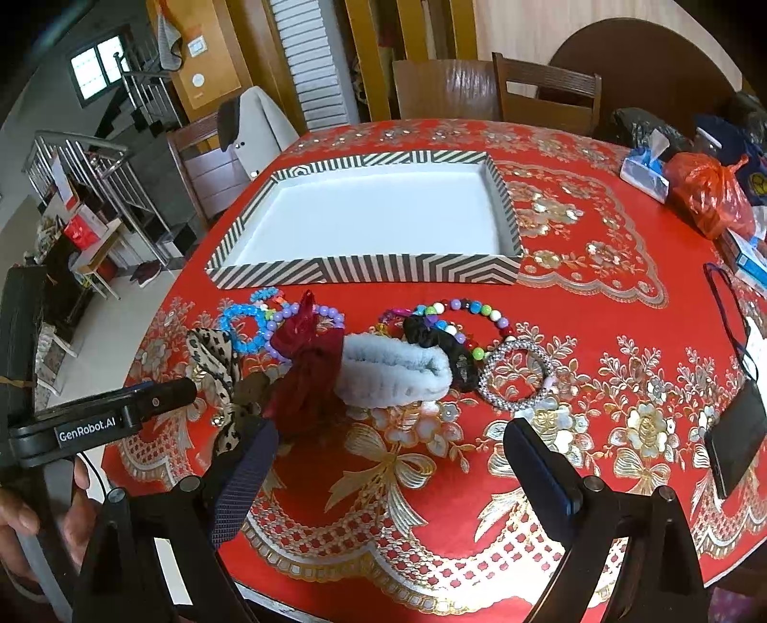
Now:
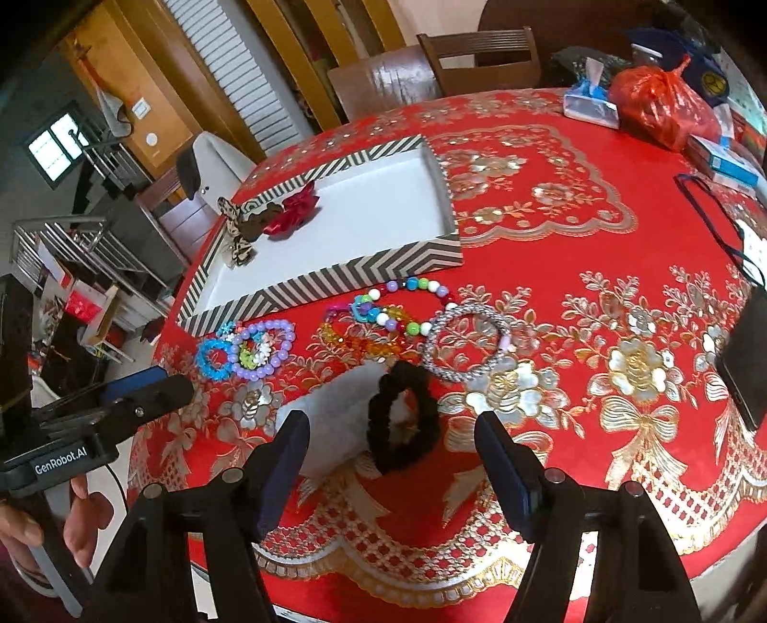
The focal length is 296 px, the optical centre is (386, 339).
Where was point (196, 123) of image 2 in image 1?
[248, 75]
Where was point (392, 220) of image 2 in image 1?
[457, 236]
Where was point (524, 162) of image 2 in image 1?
[581, 215]
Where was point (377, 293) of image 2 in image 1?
[441, 307]
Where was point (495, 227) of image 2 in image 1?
[552, 273]
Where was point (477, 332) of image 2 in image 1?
[528, 369]
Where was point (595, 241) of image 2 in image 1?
[632, 310]
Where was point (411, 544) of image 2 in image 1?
[442, 555]
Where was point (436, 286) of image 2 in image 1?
[498, 317]
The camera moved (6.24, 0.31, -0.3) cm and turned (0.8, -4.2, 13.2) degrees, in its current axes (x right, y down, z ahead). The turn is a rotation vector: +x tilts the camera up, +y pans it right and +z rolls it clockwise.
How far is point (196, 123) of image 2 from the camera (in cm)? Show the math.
Same point in image 1: (248, 75)
Lens distortion: too large to triangulate
Depth by eye ≈ 73.0 cm
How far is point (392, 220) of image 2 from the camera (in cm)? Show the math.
Same point in image 1: (457, 236)
Lens distortion: too large to triangulate
Depth by eye ≈ 29.2 cm
